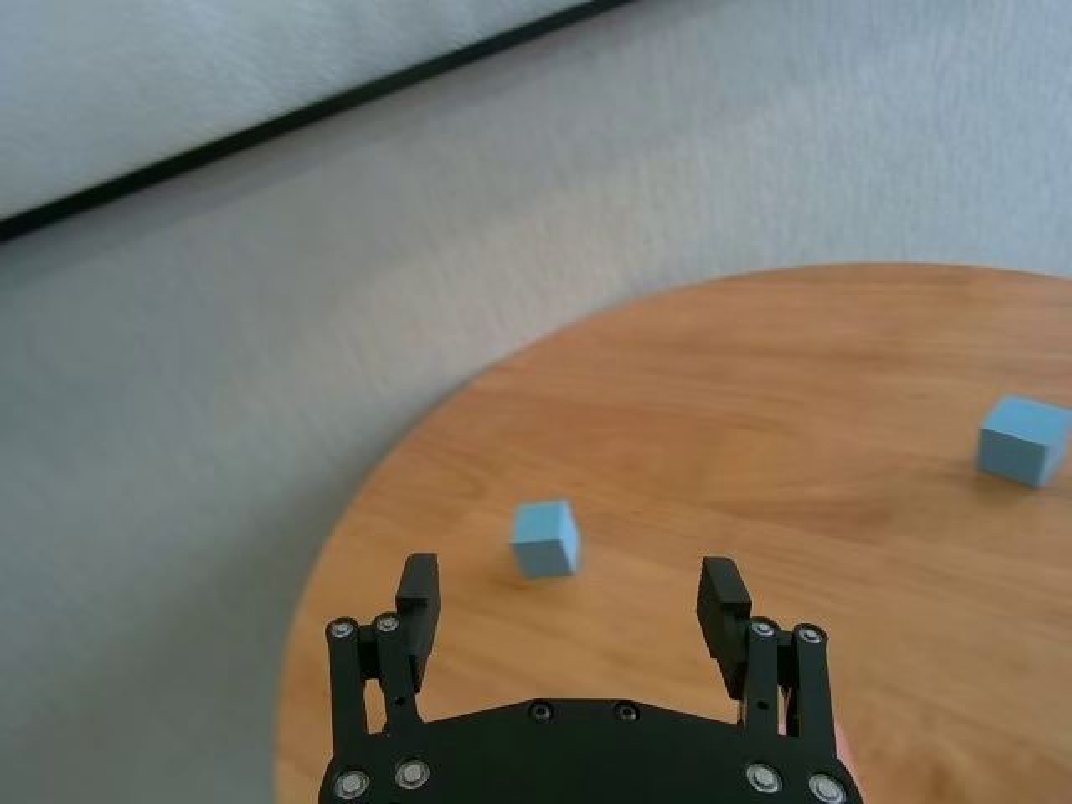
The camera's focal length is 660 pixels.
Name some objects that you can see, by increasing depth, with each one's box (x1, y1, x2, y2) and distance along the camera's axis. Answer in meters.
1. blue cube: [978, 395, 1072, 487]; 0.321 m
2. blue cube: [513, 501, 580, 578]; 0.360 m

